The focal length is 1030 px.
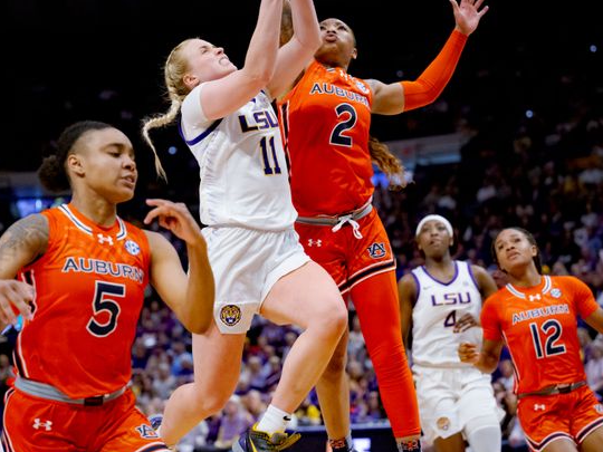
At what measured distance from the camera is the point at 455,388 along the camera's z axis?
28.0 ft

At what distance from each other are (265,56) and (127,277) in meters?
1.22

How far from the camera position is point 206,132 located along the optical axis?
202 inches

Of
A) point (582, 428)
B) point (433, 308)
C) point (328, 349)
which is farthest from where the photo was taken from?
point (433, 308)

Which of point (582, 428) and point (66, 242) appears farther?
point (582, 428)

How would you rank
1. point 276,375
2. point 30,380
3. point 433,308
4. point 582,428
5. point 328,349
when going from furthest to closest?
point 276,375
point 433,308
point 582,428
point 328,349
point 30,380

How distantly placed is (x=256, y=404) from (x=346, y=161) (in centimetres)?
810

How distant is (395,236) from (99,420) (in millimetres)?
14435

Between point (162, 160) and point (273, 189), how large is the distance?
59.9 feet

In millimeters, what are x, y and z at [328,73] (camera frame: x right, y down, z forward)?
(157, -879, 5891)

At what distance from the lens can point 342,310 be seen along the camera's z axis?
16.1ft

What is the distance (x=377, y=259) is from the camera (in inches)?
223

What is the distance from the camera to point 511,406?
1132 cm

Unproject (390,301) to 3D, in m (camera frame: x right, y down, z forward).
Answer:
(0.48, 0.41, 5.57)

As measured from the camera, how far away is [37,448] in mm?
4124

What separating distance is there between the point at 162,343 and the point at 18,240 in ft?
43.6

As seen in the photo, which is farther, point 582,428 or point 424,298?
point 424,298

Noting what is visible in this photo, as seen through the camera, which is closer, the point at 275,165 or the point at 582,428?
the point at 275,165

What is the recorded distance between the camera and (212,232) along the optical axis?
5153 mm

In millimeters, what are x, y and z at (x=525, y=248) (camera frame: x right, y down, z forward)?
(1641, 163, 7634)

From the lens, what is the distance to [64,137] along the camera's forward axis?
4.53m

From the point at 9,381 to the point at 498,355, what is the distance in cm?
450

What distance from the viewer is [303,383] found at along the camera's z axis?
496 centimetres
